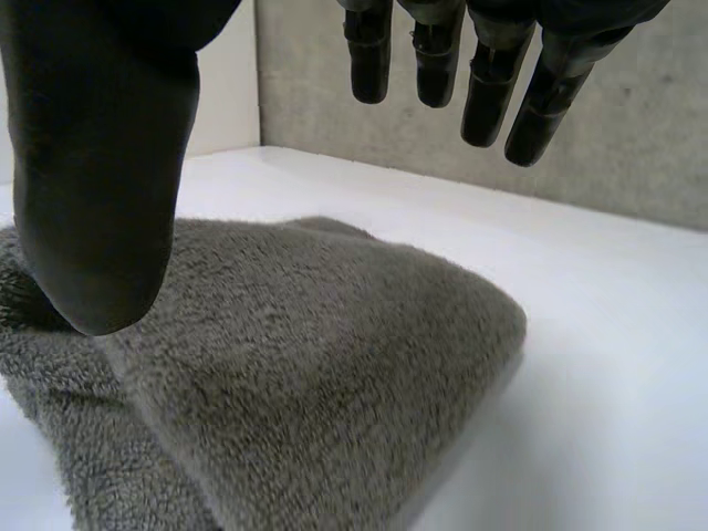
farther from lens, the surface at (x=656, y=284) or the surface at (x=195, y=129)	the surface at (x=195, y=129)
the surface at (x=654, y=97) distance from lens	513 millimeters
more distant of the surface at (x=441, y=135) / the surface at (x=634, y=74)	the surface at (x=441, y=135)
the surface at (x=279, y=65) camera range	869 millimeters
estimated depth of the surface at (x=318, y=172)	743 millimeters
